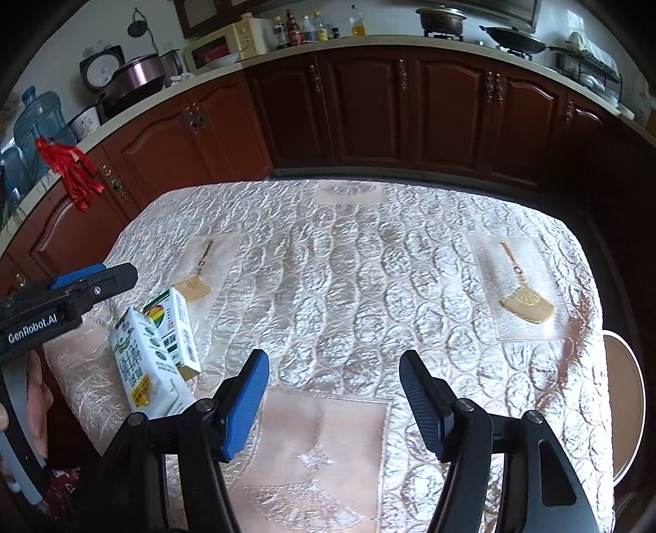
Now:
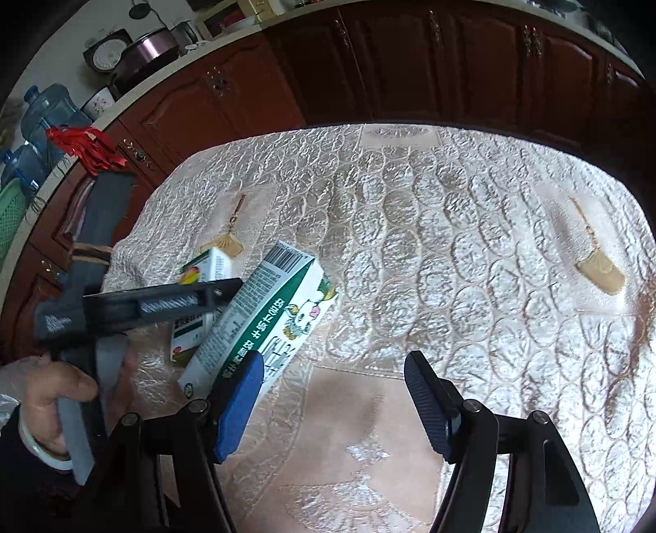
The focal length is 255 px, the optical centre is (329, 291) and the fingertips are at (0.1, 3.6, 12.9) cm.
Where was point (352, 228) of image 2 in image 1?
[302, 278]
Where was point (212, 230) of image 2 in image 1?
[183, 271]
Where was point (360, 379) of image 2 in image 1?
[306, 400]
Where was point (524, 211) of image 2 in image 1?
[453, 259]
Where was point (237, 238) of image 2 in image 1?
[205, 281]
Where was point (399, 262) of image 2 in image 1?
[340, 307]
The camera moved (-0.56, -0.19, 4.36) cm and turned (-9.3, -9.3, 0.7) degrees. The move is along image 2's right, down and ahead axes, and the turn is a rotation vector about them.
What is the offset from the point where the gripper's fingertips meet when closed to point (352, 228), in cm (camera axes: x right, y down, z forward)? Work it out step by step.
Same point in image 1: (302, 278)
Lens distortion: small
Corrected for the turn = (302, 278) rotated by (9.3, 9.3, -0.7) degrees = (343, 236)
Shift in x = 343 − 352 = -9 px, too small to triangulate
Depth by eye ≈ 21.4 cm
Right of the camera = (x − centre x) × depth ÷ focal length = (352 − 329) × 21.4 ÷ 255 = 1.9 cm
Down from the camera = (y − centre y) × depth ÷ focal length = (228 − 291) × 21.4 ÷ 255 = -5.3 cm
From the fingertips = (right, down, depth) − fingertips = (1.9, -5.3, 21.4) − (0.1, 3.6, 12.9) = (1.8, -8.9, 8.5) cm
Between the fingers? no
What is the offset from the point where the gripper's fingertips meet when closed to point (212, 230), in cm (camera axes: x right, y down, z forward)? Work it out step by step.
Same point in image 1: (183, 271)
Lens distortion: too large to triangulate
Depth by eye ≈ 28.1 cm
Right of the camera ≈ -14.3 cm
Down from the camera ≈ -7.4 cm
From the fingertips = (right, down, depth) − fingertips = (-14.3, -7.4, 28.1) − (0.1, 3.6, 12.9) = (-14.4, -11.0, 15.2) cm
Between the fingers? no
